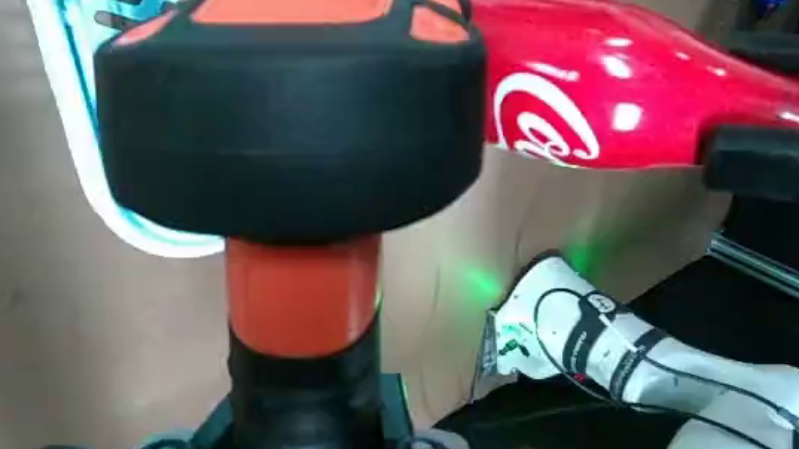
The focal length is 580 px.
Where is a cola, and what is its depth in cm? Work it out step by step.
Pixel: (600, 101)
Edges: (626, 169), (649, 12)
Size in the image = sqrt((649 - 626)^2 + (169 - 12)^2) = 159 px
Physical size ≈ 3.7 cm
Distance = focal length * physical size / size in the image = 580 * 3.7 / 159 = 13.5 cm
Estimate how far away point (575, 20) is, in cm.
13.5
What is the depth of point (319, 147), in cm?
7.5
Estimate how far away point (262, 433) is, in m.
0.11
